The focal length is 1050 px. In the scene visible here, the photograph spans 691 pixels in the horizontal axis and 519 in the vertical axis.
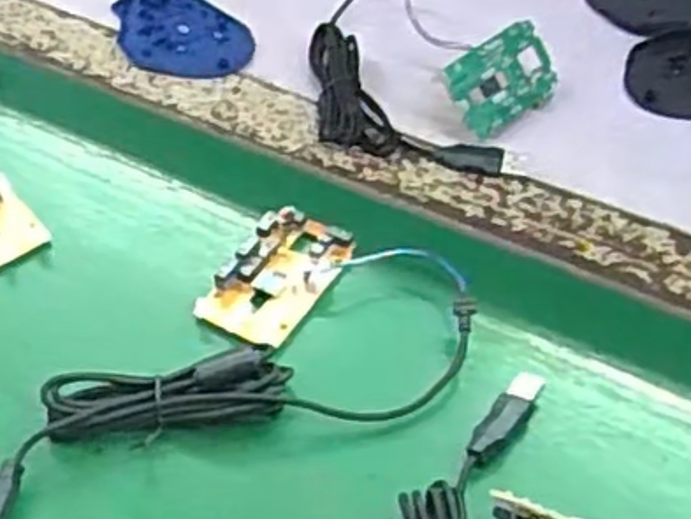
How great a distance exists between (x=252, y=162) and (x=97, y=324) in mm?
132

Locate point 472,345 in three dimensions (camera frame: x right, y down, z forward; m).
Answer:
(0.056, 0.038, 0.468)

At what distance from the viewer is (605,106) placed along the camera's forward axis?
614 millimetres

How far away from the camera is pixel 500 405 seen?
1.452ft

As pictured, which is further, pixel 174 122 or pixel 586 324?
pixel 174 122

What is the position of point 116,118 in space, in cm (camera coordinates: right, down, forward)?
(-13.2, -8.1, 59.8)

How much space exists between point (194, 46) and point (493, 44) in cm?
18.3

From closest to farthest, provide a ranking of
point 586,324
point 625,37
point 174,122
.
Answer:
point 586,324 → point 174,122 → point 625,37

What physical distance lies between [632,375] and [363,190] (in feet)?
0.551

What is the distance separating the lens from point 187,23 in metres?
0.659

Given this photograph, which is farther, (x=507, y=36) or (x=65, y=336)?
(x=507, y=36)

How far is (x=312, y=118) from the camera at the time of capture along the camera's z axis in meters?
0.587

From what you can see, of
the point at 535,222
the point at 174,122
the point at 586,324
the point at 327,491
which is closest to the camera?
the point at 327,491

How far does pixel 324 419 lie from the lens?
1.463 feet

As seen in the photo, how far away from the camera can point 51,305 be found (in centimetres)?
49.9

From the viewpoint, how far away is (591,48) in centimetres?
66.0

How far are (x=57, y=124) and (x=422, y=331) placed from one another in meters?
0.261

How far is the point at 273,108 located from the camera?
0.596 metres

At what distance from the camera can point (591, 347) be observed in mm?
480

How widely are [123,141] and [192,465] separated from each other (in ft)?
0.744

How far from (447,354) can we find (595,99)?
228 mm

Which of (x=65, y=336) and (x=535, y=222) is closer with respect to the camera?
(x=65, y=336)

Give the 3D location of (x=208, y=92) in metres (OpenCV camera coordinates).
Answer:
(-0.080, -0.097, 0.606)
